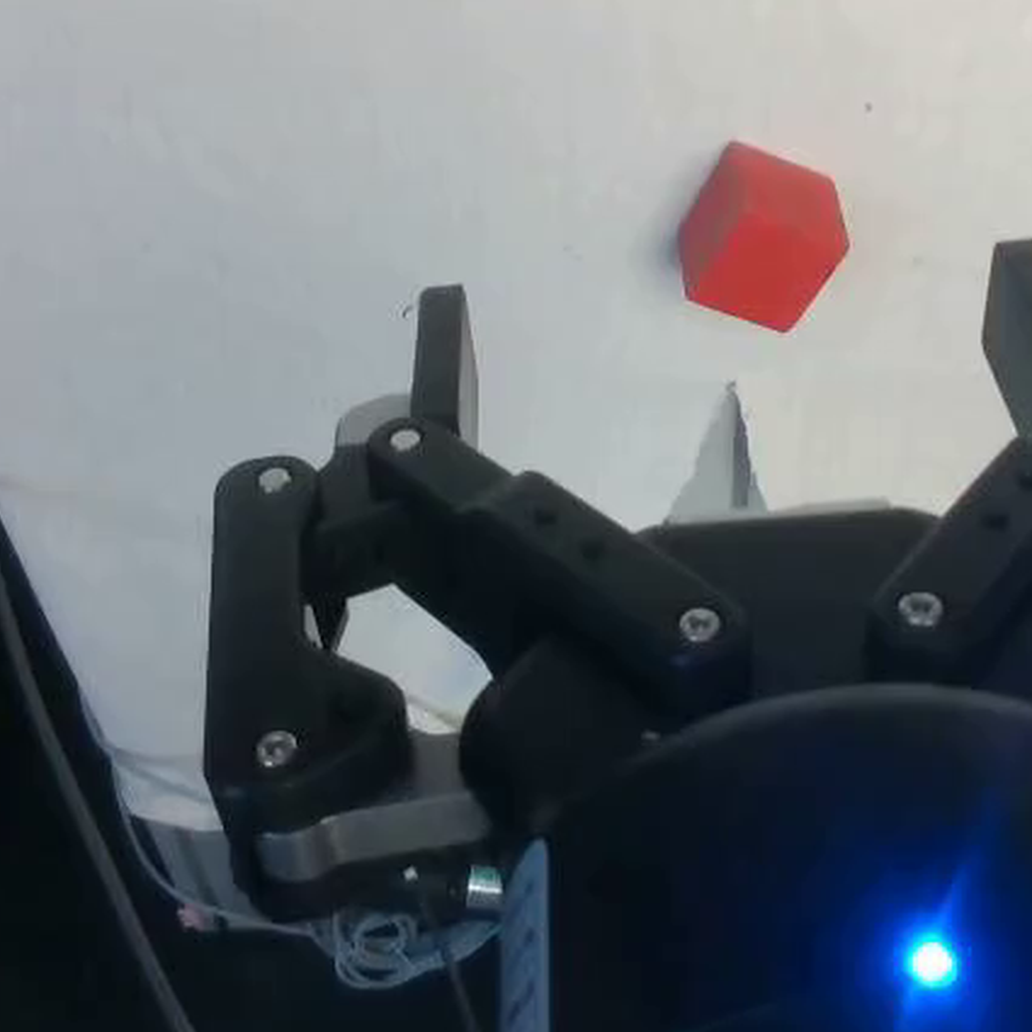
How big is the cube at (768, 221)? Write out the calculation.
Actual size ≈ 6.5 cm
Endpoints: (733, 313), (791, 164)
Size in pixels = √((791 - 733)² + (313 - 164)²) = 160 px
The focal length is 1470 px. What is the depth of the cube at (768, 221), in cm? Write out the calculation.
Depth = focal length × actual size / size in pixels = 1470 × 6.5 / 160 = 59.7 cm
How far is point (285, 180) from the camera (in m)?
0.618
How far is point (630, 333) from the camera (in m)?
0.677
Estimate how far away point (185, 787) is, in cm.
93.2
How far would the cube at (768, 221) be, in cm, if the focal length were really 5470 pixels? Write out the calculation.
Depth = focal length × actual size / size in pixels = 5470 × 6.5 / 160 = 222.2 cm
